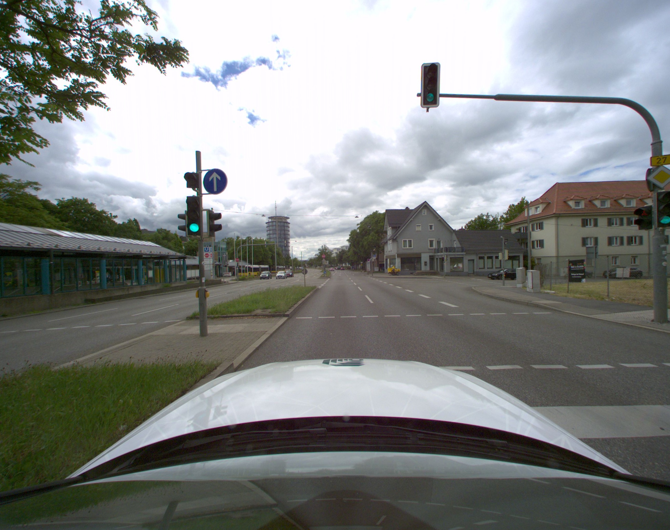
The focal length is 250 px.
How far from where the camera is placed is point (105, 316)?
9.86 meters

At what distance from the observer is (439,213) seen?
41.1 meters

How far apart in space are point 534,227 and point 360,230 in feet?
106

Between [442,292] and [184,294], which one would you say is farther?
[184,294]

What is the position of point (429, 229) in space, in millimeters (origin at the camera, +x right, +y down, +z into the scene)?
(14921, -5626, 41729)

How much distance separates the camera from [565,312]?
812cm

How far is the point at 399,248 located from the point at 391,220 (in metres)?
6.11

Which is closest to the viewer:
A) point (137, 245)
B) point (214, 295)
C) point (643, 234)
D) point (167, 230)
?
point (214, 295)

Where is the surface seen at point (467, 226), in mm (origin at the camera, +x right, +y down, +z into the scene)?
(25414, -7310, 49810)

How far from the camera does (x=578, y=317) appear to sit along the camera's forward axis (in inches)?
290

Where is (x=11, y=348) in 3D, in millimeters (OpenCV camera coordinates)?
(-7414, 1898, 5668)

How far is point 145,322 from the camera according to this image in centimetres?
812

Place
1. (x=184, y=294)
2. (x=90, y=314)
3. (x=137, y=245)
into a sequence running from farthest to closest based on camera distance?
(x=137, y=245), (x=184, y=294), (x=90, y=314)

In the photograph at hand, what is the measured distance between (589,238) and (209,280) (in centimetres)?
5478

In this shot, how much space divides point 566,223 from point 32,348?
52306 millimetres

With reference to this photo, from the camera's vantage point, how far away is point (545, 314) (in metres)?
7.92

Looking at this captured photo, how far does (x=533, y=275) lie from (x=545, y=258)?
35238mm

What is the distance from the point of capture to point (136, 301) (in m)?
16.0

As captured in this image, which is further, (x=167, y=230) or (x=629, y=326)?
(x=167, y=230)

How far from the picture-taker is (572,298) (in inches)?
393

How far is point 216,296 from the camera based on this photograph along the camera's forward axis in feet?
53.3

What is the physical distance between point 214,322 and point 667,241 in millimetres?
61110

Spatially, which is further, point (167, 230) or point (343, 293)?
point (167, 230)
